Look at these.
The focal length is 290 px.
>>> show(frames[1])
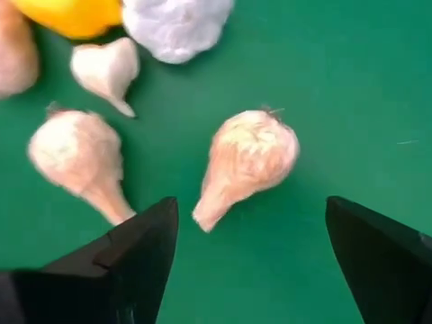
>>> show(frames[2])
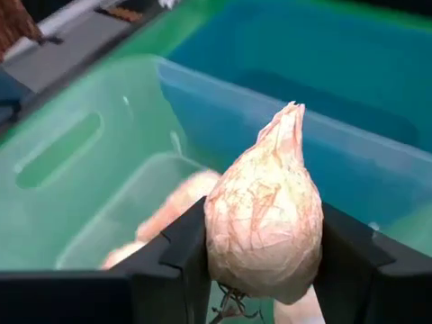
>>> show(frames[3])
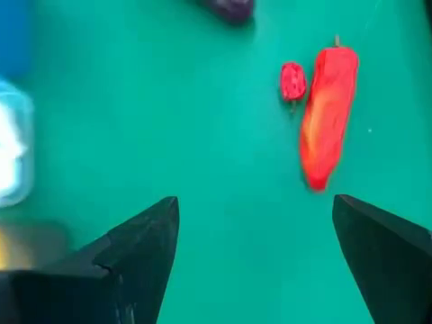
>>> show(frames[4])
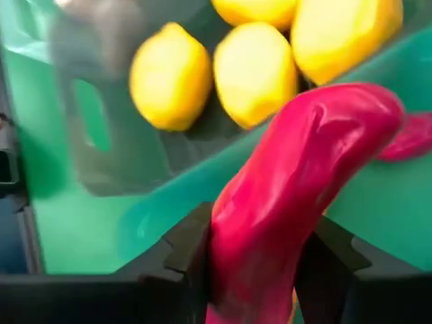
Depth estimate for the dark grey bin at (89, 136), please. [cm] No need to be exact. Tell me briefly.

Maybe 19 centimetres.

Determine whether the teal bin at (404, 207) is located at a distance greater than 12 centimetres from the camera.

yes

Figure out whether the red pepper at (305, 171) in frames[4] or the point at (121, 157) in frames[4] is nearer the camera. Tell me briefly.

The red pepper at (305, 171) in frames[4] sits closer.

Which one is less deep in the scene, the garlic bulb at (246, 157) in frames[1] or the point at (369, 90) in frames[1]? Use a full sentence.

The nearer one is the garlic bulb at (246, 157) in frames[1].

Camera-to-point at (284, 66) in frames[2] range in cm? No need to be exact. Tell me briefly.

Depth: 28 centimetres.

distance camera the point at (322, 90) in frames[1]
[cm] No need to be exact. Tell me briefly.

Its depth is about 17 centimetres.

